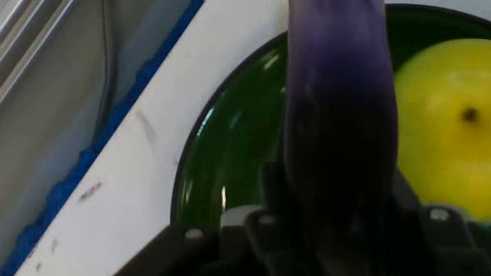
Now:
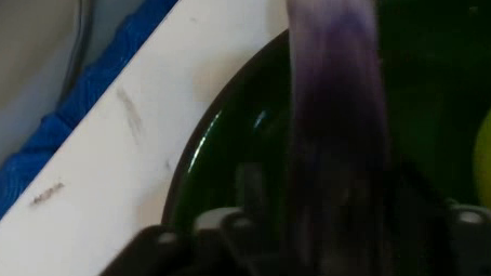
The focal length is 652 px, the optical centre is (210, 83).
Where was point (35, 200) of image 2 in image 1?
[82, 197]
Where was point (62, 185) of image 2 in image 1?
[101, 184]
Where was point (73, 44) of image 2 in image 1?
[101, 89]
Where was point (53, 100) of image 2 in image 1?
[88, 137]
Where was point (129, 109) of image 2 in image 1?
[145, 125]
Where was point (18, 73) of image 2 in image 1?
[60, 114]
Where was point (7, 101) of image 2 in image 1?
[51, 138]
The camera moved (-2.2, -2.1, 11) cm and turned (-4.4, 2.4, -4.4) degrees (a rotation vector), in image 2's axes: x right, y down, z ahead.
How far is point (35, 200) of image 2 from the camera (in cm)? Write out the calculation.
Match in image 1: (82, 197)
Lens distortion: small
Corrected for the turn = (82, 197) rotated by (4.4, -2.4, 4.4) degrees = (48, 136)
Parallax in y = 136 - 200 = -64 px
Pixels from centre = 136 - 83 = 53 px
Depth = (focal length * move down - pixels from centre * move ahead) / parallax = (652 * (-2.1) - 53 * 11) / (-64) = (-1369.2 - 583) / (-64) = -1952.2 / (-64) = 30.5 cm
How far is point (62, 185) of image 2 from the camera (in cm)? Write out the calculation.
Match in image 1: (101, 184)
Lens distortion: small
Corrected for the turn = (101, 184) rotated by (4.4, -2.4, 4.4) degrees = (68, 124)
Parallax in y = 124 - 185 = -61 px
Pixels from centre = 124 - 83 = 41 px
Depth = (focal length * move down - pixels from centre * move ahead) / parallax = (652 * (-2.1) - 41 * 11) / (-61) = (-1369.2 - 451) / (-61) = -1820.2 / (-61) = 29.8 cm
